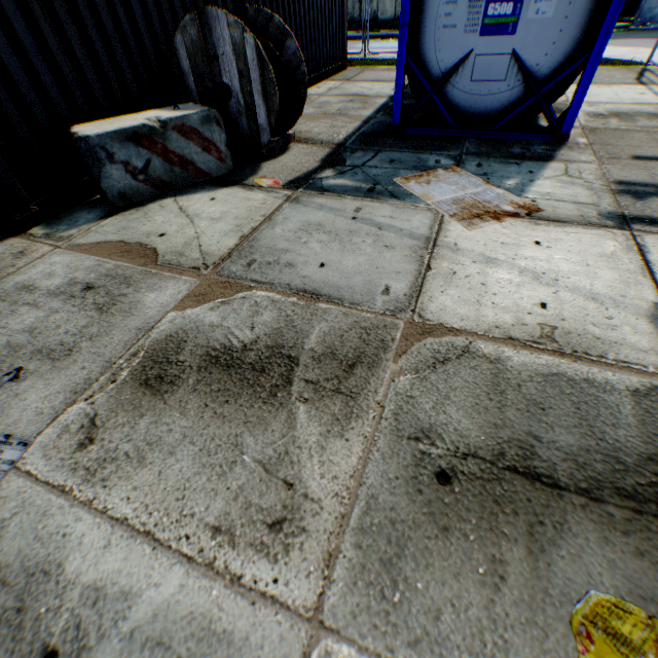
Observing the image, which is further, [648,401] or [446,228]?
[446,228]

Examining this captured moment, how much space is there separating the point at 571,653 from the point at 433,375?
1376 millimetres

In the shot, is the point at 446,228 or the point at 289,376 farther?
the point at 446,228

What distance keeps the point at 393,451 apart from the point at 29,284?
3.78 m

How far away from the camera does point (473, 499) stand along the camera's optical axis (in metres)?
1.70

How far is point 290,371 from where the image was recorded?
7.67 feet

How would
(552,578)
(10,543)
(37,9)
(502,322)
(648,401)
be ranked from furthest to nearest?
(37,9) > (502,322) > (648,401) > (10,543) > (552,578)

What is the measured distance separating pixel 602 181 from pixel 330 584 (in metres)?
5.52

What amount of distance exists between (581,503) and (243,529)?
1710 millimetres

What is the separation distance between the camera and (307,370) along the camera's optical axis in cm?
234

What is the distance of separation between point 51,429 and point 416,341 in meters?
2.52

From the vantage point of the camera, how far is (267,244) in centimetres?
358

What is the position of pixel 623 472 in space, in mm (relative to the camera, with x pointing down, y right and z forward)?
(767, 1575, 1759)

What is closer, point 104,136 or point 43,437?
point 43,437

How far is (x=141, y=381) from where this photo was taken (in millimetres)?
2334

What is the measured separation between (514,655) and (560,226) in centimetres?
375

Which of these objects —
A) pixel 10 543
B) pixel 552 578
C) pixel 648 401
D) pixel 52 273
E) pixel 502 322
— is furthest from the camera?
pixel 52 273

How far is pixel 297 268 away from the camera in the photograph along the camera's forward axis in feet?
10.6

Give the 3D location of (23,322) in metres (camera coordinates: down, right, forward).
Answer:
(-0.06, -2.65, 2.85)

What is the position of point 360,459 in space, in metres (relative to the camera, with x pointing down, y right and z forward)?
(0.74, 0.18, 1.87)

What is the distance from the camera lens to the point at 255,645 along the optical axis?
1351 mm

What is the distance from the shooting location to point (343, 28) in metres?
11.0

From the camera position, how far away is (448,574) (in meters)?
1.49
